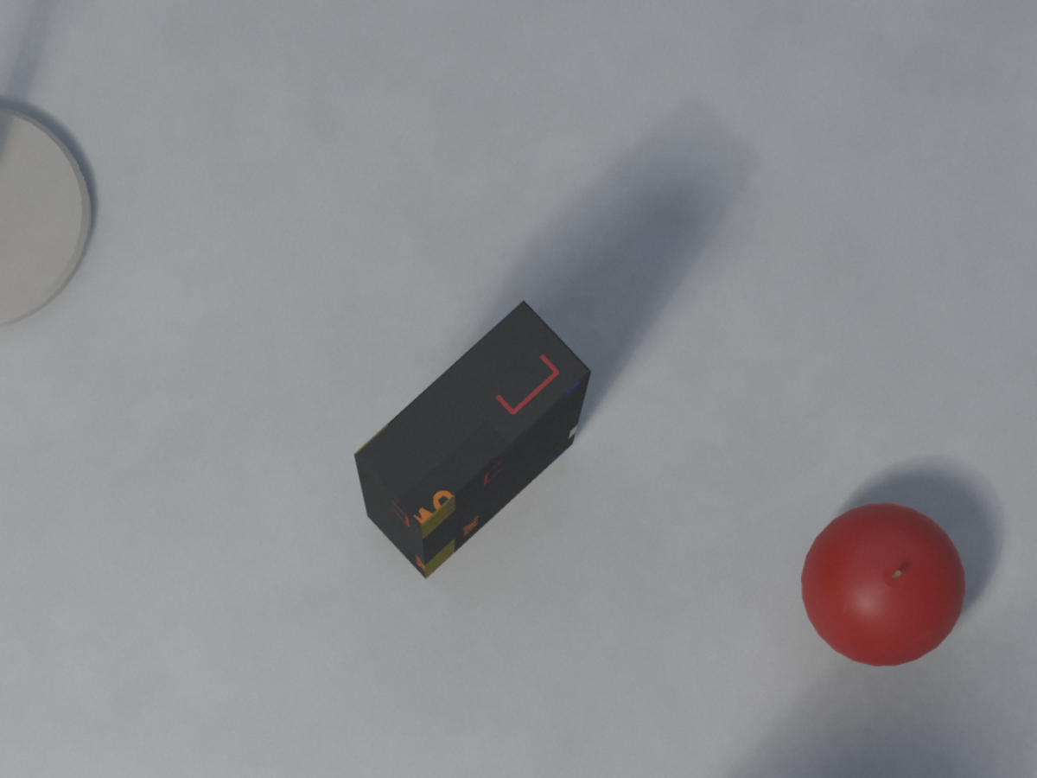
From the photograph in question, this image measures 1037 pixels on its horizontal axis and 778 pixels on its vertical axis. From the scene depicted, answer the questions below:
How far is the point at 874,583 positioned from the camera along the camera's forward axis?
4.047 ft

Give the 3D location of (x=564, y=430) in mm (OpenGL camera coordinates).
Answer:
(20, -18, -1233)

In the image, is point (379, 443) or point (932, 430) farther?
point (932, 430)

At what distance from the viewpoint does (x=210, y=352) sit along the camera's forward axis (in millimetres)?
1313

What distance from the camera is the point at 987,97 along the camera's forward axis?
4.409ft

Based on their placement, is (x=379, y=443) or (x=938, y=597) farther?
(x=938, y=597)

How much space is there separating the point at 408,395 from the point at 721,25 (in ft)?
0.764

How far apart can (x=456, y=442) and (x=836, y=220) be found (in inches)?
11.37

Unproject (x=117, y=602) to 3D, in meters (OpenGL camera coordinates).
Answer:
(-0.183, -0.097, -1.291)

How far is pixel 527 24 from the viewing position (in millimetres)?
1345

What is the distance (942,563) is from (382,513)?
0.247 m

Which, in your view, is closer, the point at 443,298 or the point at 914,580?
the point at 914,580

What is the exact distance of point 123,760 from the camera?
1278 mm

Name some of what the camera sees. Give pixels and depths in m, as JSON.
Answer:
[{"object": "box", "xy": [473, 439], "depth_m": 1.124}]

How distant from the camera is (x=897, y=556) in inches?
48.65

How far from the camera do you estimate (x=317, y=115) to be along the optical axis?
4.379 ft

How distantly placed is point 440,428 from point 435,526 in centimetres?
5.0

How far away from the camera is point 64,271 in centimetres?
130.5
